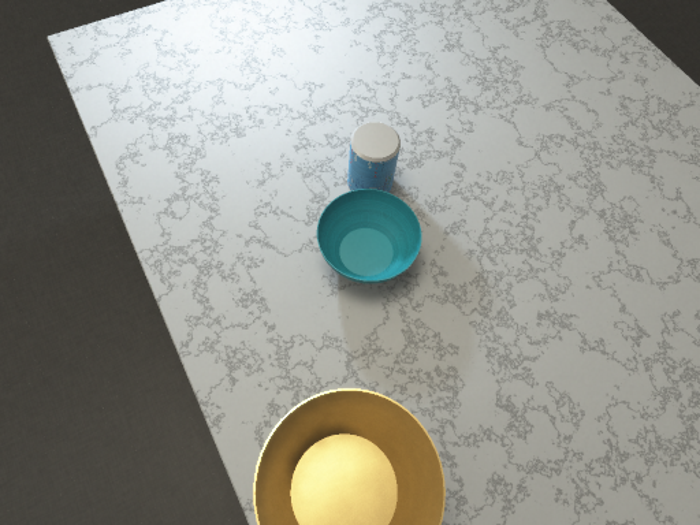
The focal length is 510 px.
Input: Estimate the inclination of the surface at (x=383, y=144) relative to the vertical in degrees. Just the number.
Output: 90
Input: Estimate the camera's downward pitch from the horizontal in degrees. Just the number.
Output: 64
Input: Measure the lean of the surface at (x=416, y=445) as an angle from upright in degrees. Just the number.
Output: 6
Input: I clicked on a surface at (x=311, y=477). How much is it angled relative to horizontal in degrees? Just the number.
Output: 0
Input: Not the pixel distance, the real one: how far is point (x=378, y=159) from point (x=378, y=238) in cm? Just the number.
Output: 12.7
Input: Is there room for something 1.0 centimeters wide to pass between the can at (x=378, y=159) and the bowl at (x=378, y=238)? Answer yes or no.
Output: yes
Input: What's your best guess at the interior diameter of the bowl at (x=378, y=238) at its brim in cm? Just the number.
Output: 14.7
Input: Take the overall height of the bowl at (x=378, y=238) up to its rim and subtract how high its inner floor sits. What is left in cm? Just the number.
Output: 5.9
